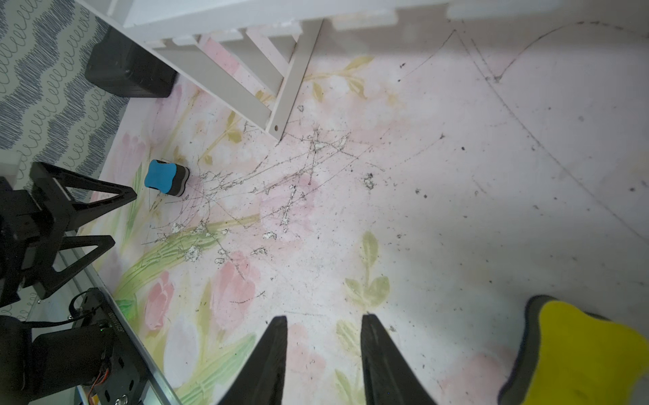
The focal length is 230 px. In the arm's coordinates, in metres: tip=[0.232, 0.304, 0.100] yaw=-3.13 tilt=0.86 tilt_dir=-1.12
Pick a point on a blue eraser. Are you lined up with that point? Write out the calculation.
Blue eraser: at (167, 176)
Going straight down, the gripper lands at: (373, 303)
Gap right in the picture ≈ -0.262 m
Gap up in the picture ≈ 0.132 m
Picture right, in the arm's axes = (cos(yaw), sin(yaw)) = (cos(-3.13), sin(-3.13)) = (-1.000, -0.012)
Picture up, in the arm's axes = (-sin(yaw), cos(yaw)) = (0.012, -1.000)
Move = gap right * picture right + gap up * picture up = -0.262 * (-1.000, -0.012) + 0.132 * (0.012, -1.000) = (0.264, -0.129) m
Target = tip + move = (0.232, 0.304) + (0.264, -0.129) = (0.496, 0.175) m
Distance to move = sqrt(0.264^2 + (-0.129)^2) = 0.294 m
Lined up (within 0.02 m)? 0.294 >= 0.02, so no
